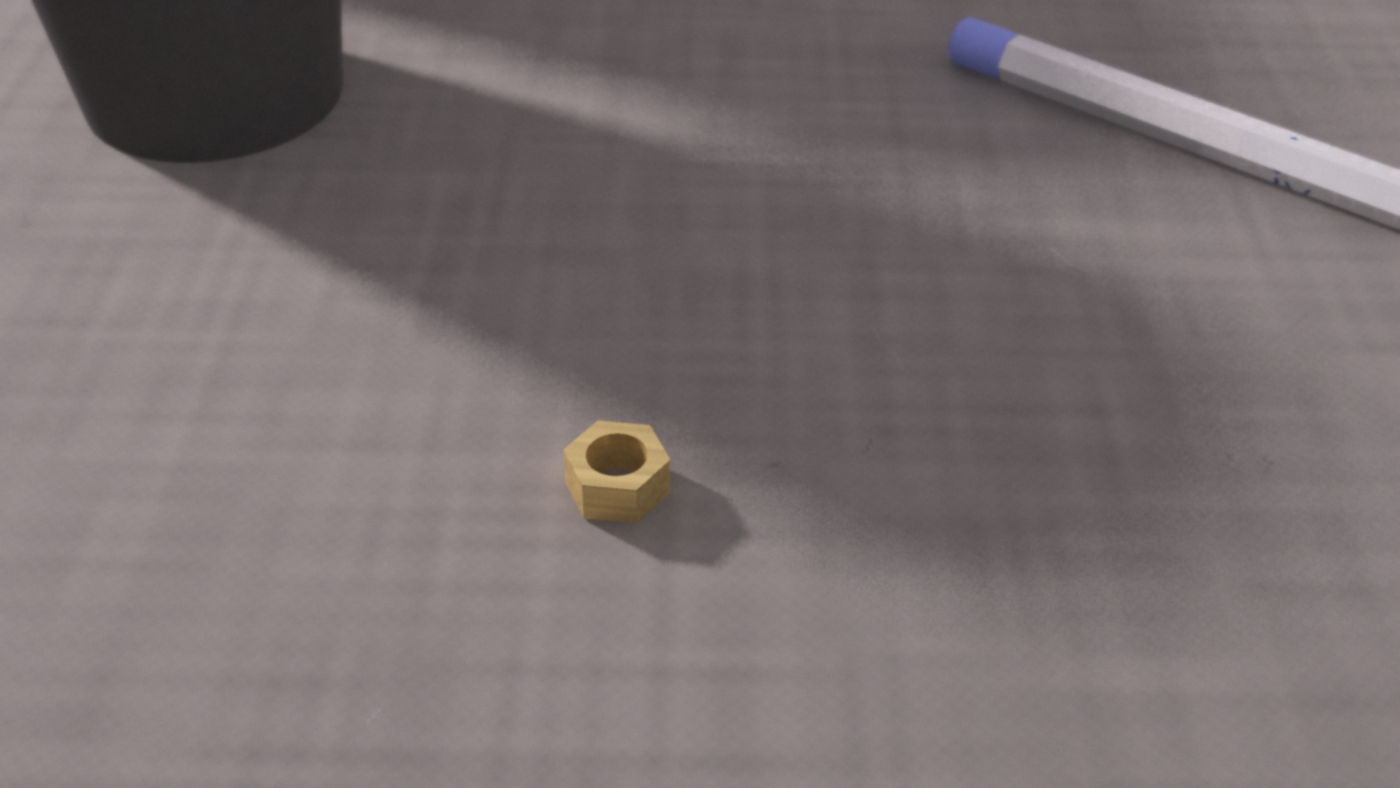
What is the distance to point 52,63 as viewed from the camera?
0.303m

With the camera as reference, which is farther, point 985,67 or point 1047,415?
point 985,67

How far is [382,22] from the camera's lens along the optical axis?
1.039 feet

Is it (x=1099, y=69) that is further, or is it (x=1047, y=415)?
(x=1099, y=69)

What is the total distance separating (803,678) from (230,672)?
0.234ft

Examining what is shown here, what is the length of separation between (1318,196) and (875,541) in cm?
11.7

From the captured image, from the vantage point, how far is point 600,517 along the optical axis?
21.3cm

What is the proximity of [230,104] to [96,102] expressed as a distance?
0.024 metres

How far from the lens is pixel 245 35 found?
263mm

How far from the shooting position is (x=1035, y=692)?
192mm

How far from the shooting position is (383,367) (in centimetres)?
23.7

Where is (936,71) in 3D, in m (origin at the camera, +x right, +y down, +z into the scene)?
(0.046, -0.063, 0.305)

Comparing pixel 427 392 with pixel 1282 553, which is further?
pixel 427 392

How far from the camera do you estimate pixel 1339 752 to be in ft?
0.611

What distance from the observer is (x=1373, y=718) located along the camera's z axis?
190 mm

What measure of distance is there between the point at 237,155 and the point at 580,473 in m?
0.109

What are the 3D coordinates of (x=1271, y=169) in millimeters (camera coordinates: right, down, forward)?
(100, -39, 273)
